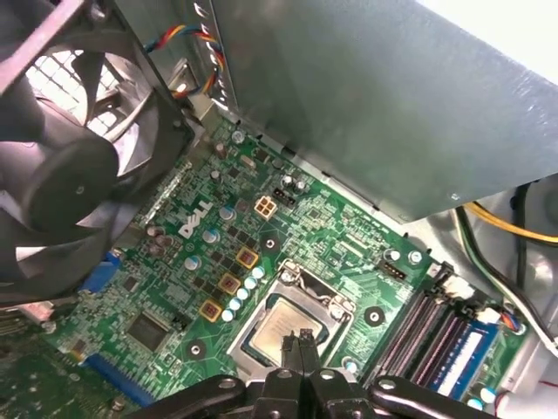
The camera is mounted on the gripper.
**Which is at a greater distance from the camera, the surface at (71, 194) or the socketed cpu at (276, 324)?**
socketed cpu at (276, 324)

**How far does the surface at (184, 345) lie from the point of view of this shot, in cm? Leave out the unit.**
20.4

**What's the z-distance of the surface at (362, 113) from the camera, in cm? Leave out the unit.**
13.7

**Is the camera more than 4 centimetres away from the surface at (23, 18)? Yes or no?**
Yes.

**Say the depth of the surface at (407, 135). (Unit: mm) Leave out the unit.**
131

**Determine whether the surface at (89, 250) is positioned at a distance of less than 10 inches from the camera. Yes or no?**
Yes.

